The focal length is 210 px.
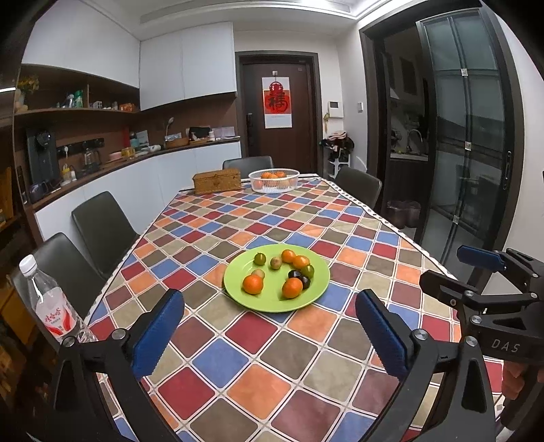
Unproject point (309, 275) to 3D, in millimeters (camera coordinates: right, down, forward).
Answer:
(81, 90, 417)

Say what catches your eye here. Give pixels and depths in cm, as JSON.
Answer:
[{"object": "wicker box", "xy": [217, 181], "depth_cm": 104.2}, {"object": "plate", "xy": [269, 304], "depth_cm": 35.4}, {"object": "table", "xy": [238, 371], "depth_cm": 25.2}]

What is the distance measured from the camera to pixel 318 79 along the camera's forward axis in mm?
1936

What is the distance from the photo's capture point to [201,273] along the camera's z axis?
0.466m

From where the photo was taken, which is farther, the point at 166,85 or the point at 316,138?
the point at 316,138

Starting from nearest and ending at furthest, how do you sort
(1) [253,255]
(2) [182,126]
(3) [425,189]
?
(1) [253,255] → (3) [425,189] → (2) [182,126]

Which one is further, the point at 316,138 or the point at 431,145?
the point at 316,138

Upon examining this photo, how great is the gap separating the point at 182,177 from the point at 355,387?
2163 millimetres

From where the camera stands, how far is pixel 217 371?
0.251 meters

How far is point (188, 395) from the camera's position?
0.685 ft

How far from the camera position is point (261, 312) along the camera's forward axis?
0.356 metres

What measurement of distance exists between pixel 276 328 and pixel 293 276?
11.7cm

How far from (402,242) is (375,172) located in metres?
1.658

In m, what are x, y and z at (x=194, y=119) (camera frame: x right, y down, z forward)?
(-0.821, -1.227, 1.949)

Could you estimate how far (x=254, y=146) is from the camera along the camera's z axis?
2379mm

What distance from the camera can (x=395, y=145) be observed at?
210.4cm

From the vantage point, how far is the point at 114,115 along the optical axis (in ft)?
4.397

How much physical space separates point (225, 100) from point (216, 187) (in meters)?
1.487
